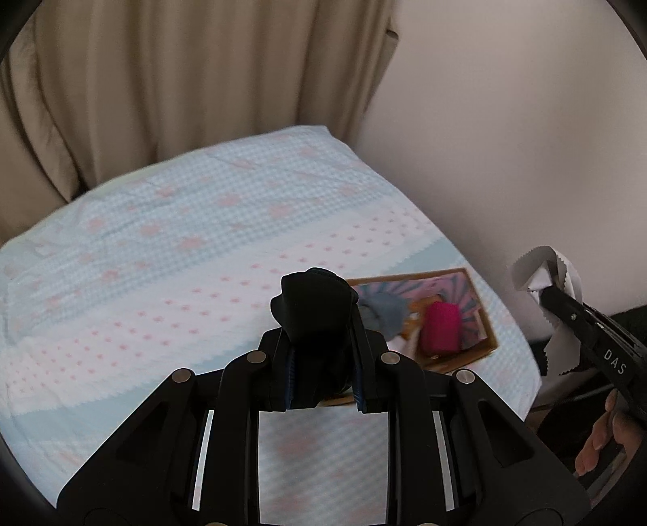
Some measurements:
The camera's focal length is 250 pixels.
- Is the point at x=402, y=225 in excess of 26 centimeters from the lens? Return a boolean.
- true
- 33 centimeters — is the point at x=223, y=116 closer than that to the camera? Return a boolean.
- false
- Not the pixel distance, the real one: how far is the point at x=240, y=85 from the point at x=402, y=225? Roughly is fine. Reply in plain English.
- The distance separating the point at x=240, y=85 and the point at x=402, y=225 is roughly 61 centimeters.
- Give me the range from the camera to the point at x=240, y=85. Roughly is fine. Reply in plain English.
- The point at x=240, y=85 has a depth from the camera of 58 centimeters.
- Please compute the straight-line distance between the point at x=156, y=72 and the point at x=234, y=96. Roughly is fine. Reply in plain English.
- The Euclidean distance from the point at x=156, y=72 to the point at x=234, y=96 measures 26 centimeters.
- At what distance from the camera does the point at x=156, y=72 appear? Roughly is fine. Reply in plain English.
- Measured from the camera, the point at x=156, y=72 is 41 centimeters away.
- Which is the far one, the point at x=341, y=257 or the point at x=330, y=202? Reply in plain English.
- Between the point at x=341, y=257 and the point at x=330, y=202, the greater distance from the camera belongs to the point at x=330, y=202.
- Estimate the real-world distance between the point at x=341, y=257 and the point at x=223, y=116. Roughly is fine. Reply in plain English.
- A string stretched from the point at x=341, y=257 to the point at x=223, y=116 would measure 56 centimeters.
